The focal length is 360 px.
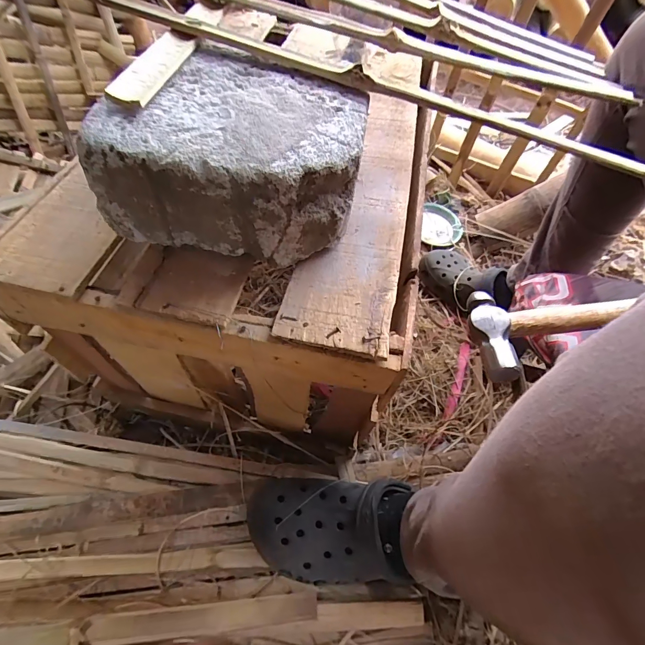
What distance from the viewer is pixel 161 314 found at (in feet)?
0.926

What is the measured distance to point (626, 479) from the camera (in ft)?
0.299

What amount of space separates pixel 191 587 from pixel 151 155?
1.586 feet

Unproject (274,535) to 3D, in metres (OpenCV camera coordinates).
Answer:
(-0.053, 0.237, 0.403)

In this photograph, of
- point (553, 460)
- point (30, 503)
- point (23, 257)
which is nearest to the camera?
point (553, 460)

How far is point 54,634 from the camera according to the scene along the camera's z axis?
1.235ft

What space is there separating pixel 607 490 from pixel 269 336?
22.0cm

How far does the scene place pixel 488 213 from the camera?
795mm

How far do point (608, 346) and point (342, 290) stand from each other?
0.677ft

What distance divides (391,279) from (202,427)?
0.394m

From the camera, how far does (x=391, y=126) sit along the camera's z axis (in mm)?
453

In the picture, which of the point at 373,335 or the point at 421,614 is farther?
the point at 421,614

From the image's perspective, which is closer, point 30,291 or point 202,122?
point 202,122

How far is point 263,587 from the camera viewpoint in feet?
1.480

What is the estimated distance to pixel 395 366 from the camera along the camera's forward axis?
0.914 ft

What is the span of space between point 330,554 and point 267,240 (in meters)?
0.355

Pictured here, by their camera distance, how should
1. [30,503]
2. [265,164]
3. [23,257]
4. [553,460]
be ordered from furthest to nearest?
[30,503], [23,257], [265,164], [553,460]

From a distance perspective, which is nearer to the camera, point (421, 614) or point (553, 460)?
point (553, 460)

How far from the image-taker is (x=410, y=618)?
41.6cm

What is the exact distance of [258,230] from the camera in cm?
27.4

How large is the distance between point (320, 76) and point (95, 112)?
175 mm

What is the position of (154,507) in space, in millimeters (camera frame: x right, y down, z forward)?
(-214, 235, 459)

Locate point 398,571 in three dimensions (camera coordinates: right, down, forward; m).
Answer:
(0.084, 0.275, 0.398)
